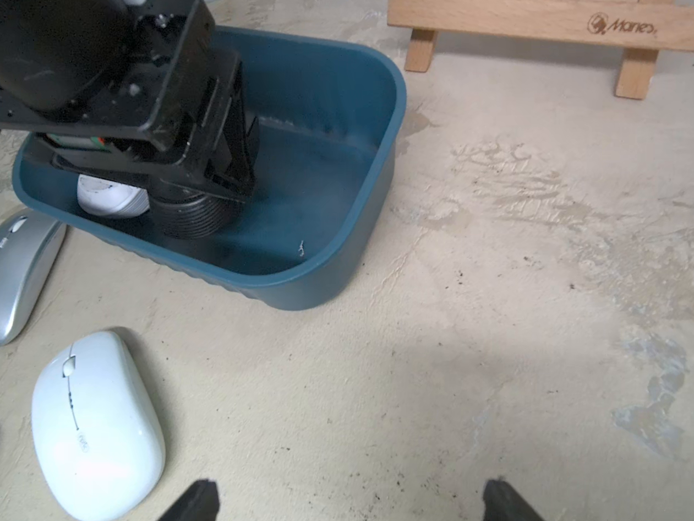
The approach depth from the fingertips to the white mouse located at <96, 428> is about 3.5 inches.
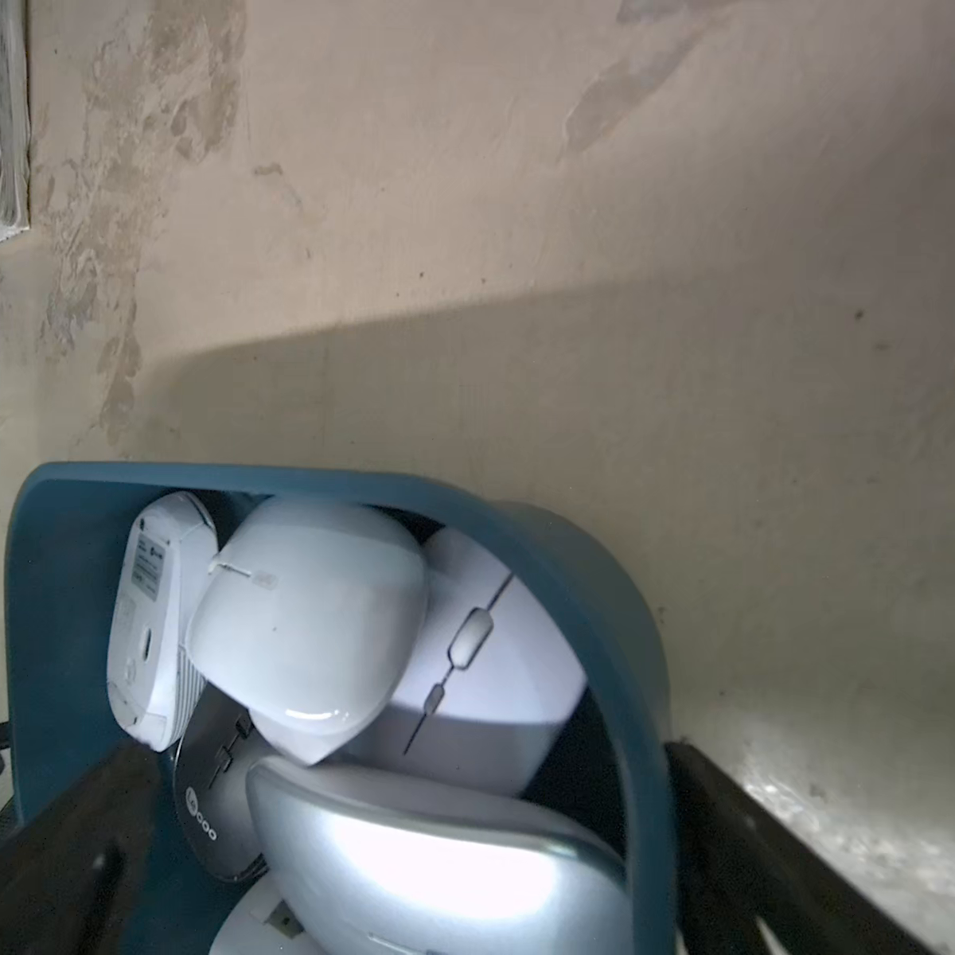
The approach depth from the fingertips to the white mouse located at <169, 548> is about 4.1 inches.
